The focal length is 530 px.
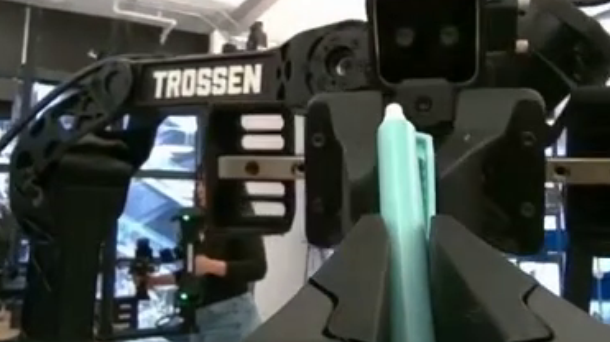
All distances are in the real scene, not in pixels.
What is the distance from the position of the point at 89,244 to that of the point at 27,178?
0.217 ft

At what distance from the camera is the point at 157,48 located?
3.931 meters

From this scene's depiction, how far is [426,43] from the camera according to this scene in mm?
216

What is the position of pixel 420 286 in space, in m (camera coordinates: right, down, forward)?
(0.021, 0.021, 0.094)

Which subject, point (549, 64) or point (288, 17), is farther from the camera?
point (288, 17)

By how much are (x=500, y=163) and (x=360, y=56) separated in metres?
0.131

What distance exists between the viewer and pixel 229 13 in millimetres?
3810

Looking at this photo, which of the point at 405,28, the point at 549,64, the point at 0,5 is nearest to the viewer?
the point at 405,28

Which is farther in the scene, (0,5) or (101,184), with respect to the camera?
(0,5)

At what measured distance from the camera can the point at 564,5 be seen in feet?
0.820

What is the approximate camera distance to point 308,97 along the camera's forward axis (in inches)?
12.24

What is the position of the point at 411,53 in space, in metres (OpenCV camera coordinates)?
(0.045, -0.050, 0.219)

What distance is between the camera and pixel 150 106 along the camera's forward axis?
1.288ft

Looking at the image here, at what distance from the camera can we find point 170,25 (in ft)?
12.600

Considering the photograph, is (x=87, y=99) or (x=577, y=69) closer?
(x=577, y=69)

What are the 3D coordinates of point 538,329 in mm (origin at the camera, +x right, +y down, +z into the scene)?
(27, 19, 60)

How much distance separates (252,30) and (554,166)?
3.794 meters

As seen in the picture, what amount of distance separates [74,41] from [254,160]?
152.01 inches

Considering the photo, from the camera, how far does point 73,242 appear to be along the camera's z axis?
423mm

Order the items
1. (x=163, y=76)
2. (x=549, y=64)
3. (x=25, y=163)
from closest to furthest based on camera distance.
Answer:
(x=549, y=64) → (x=163, y=76) → (x=25, y=163)

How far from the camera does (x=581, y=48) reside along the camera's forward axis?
25.5cm

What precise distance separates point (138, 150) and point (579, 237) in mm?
353

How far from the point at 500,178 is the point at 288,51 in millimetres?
188
